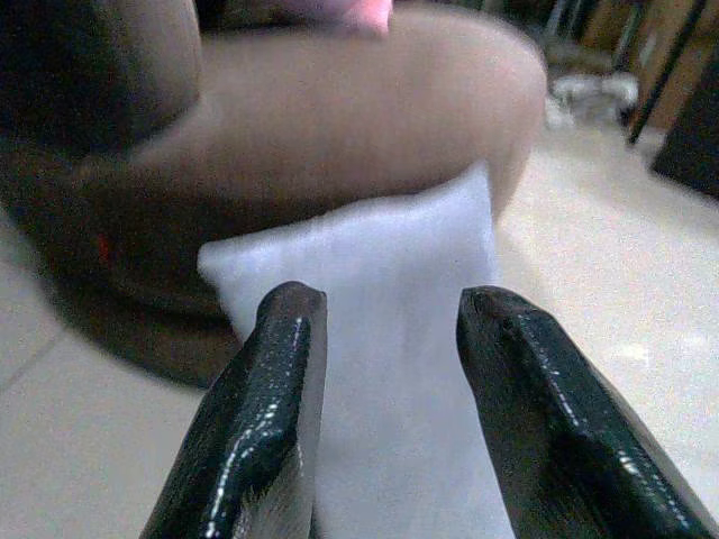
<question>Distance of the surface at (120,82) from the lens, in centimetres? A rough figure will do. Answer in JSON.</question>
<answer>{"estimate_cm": 36}</answer>
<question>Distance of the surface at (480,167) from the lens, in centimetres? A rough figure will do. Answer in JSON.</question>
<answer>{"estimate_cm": 47}</answer>
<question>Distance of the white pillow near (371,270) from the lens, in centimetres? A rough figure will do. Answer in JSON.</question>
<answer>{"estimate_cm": 35}</answer>
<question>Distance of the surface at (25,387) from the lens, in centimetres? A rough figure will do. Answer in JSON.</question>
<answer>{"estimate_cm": 61}</answer>
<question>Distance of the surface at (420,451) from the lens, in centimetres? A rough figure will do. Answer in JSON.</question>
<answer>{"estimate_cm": 37}</answer>
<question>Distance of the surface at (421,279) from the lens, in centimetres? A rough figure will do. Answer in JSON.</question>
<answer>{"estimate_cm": 36}</answer>
